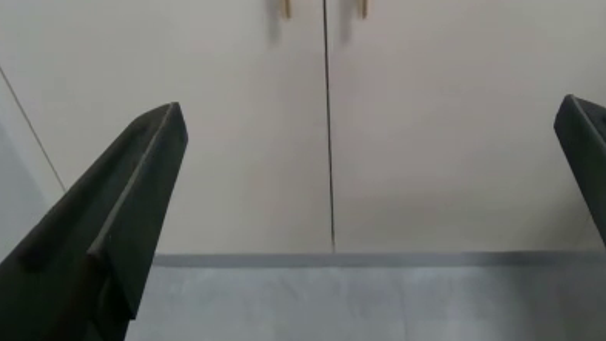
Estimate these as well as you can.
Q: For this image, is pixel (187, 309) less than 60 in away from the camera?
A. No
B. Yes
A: B.
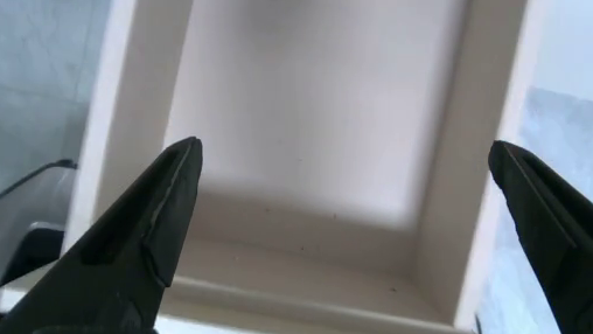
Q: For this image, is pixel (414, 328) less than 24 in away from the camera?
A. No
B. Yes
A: B.
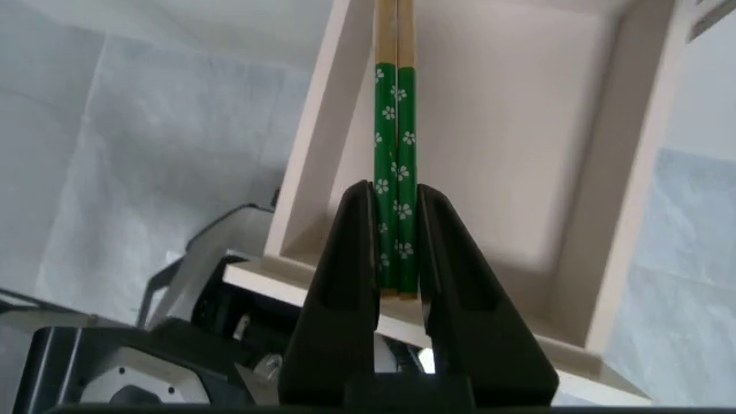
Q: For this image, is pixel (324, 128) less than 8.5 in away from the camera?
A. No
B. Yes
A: A.
